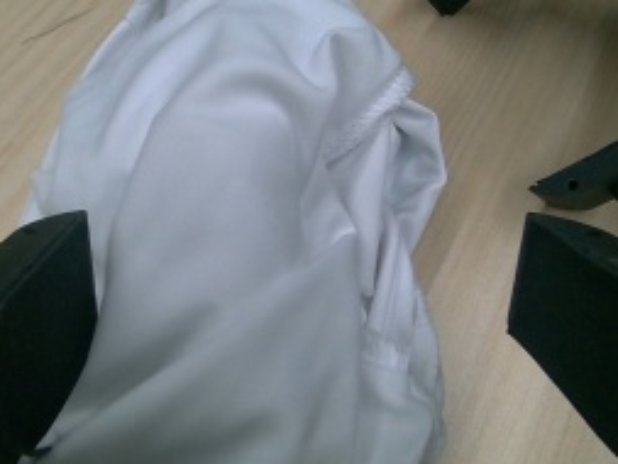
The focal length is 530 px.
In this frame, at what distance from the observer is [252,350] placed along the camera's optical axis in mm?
94

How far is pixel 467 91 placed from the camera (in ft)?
0.666

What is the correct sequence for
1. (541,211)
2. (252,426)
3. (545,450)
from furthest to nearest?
(541,211), (545,450), (252,426)

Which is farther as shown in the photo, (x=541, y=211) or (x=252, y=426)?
(x=541, y=211)

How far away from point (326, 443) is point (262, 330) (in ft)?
0.080

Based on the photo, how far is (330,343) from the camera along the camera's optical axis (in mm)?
102

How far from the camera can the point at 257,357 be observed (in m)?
0.093

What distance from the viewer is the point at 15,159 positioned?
6.80 inches

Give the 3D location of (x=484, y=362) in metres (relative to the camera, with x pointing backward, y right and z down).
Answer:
(-0.161, 0.051, 0.038)

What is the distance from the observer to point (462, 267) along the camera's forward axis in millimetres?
173

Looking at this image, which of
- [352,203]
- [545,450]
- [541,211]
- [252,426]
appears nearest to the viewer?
[252,426]

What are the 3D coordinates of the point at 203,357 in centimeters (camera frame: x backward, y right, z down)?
(-7.9, -1.6, 1.9)

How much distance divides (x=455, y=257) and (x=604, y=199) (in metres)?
0.047

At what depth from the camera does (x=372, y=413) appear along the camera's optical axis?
0.107 m

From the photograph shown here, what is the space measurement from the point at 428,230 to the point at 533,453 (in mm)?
69

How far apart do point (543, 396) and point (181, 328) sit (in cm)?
12.0

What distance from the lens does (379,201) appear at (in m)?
0.124

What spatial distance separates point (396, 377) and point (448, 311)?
0.199 ft

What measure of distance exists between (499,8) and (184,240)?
188mm

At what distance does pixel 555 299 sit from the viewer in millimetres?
90

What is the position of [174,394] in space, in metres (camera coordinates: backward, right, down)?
(-0.078, -0.020, 0.024)

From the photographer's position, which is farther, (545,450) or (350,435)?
(545,450)

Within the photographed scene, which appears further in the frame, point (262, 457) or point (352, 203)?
point (352, 203)
